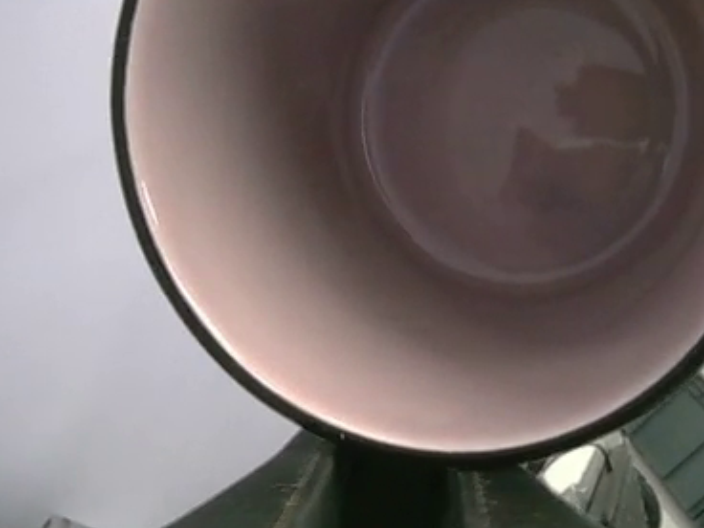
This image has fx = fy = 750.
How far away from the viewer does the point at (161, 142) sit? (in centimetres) About 11.7cm
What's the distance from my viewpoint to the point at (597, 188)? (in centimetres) About 13.7cm
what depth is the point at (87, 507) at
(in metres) About 0.735m
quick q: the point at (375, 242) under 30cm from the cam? Yes
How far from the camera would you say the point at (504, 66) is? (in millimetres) About 140mm
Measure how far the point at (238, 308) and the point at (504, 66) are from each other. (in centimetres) About 6.7cm
